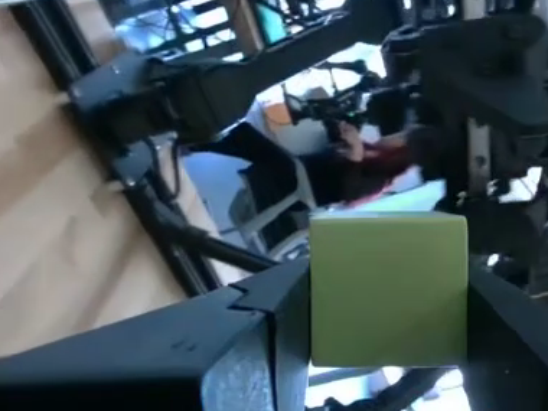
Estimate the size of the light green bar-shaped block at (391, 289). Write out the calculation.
Physical size ≈ 3.1 cm
Opposite edges: (312, 289), (466, 289)
Apparent size = 466 - 312 = 154 px
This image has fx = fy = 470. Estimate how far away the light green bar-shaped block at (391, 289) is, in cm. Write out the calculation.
Distance from the camera = focal length * physical size / apparent size = 470 * 3.1 / 154 = 9.5 cm
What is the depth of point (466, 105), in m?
0.187
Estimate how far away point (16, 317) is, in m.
0.358
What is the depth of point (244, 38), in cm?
167.5
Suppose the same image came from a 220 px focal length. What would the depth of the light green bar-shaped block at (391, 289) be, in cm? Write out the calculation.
Distance from the camera = focal length * physical size / apparent size = 220 * 3.1 / 154 = 4.4 cm
